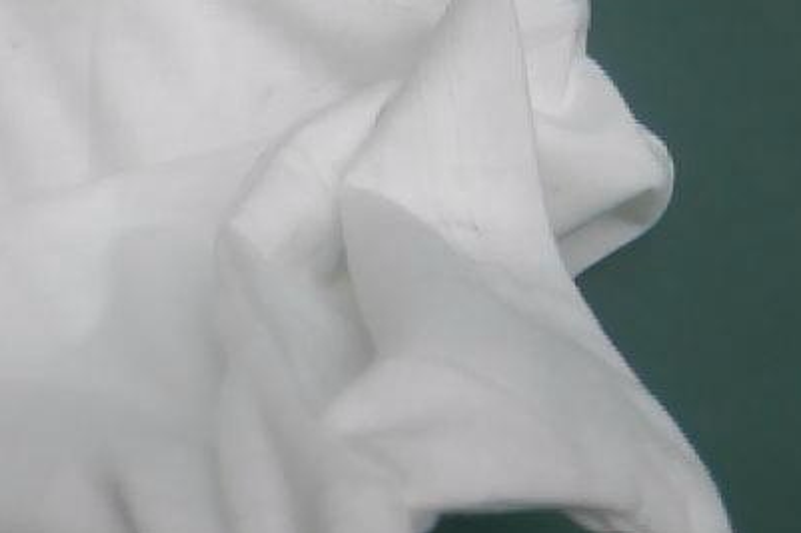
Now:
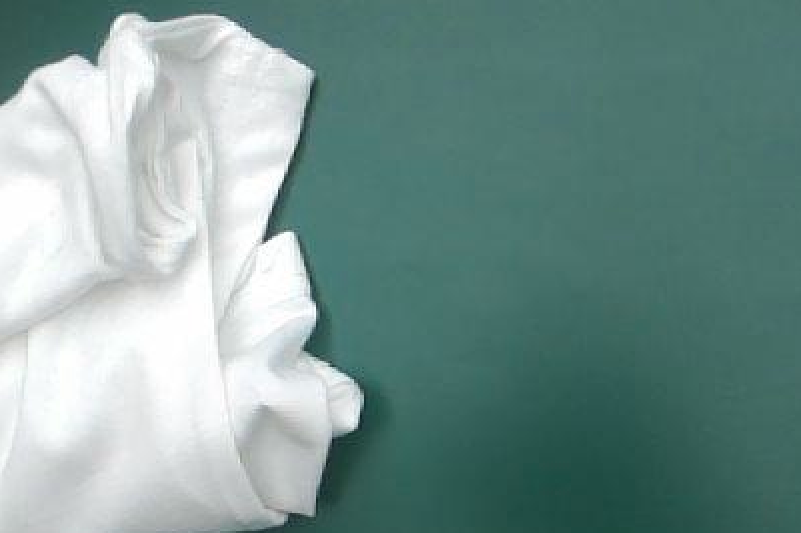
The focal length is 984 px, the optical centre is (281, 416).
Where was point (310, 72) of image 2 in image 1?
out of view
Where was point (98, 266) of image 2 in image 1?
out of view
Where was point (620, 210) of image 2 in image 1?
out of view
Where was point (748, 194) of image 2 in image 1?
out of view
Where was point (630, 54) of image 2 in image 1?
out of view
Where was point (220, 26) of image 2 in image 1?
out of view
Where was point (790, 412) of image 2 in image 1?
out of view
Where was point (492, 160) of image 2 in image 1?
out of view
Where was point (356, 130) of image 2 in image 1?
out of view
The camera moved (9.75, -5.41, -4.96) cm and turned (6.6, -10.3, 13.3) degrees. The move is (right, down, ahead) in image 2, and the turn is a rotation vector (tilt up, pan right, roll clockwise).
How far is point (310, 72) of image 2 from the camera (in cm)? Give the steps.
Match in image 1: out of view, so can't triangulate
Depth: about 28.8 cm
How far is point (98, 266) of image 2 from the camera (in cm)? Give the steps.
Match in image 1: out of view, so can't triangulate
Depth: about 26.1 cm
